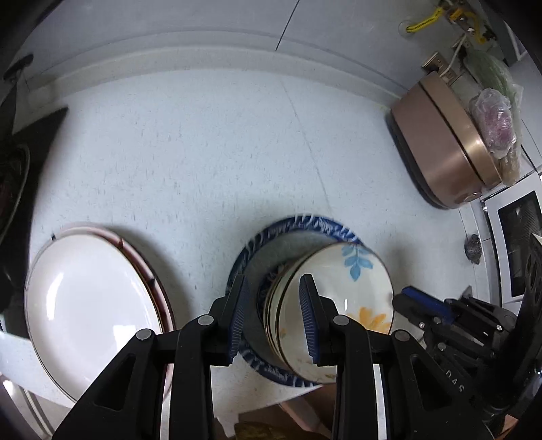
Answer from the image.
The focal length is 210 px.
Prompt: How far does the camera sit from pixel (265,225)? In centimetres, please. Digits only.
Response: 22.0

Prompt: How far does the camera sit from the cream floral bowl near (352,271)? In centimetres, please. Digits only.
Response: 16.7

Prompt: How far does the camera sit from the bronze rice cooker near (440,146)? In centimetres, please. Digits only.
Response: 24.8

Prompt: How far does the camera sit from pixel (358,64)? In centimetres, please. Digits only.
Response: 30.4

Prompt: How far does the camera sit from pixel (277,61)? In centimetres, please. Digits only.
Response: 28.9

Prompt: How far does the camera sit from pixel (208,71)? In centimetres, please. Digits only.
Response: 27.4

